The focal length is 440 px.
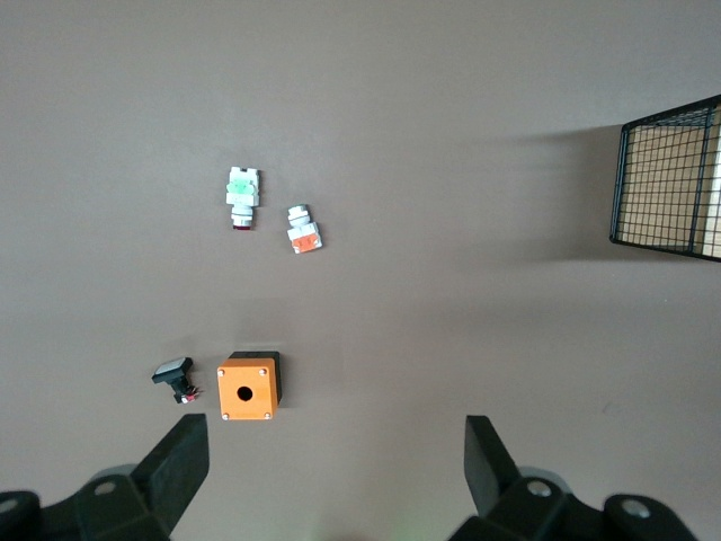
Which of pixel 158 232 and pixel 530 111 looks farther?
pixel 158 232

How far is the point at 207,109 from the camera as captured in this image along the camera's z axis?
1.935 feet

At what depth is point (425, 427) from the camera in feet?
2.166

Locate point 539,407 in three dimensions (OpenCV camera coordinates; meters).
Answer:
(0.261, 0.197, 0.648)

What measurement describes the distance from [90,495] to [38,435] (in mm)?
764

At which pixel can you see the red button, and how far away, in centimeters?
(242, 196), 58.0 centimeters

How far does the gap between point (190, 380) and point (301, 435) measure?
0.188 m

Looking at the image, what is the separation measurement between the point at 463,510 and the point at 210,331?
1.578 ft

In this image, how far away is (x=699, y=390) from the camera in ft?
2.077

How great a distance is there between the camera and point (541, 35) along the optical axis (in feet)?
1.830

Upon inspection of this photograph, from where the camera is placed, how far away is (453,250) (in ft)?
2.008

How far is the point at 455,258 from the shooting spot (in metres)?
0.614

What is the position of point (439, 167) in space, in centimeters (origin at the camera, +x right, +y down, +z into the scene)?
(10.3, -14.7, 59.3)

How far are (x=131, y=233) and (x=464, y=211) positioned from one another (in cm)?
47.5

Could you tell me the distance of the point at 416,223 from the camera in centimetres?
60.7

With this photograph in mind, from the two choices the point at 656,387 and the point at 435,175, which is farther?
the point at 656,387

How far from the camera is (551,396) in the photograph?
2.111 ft
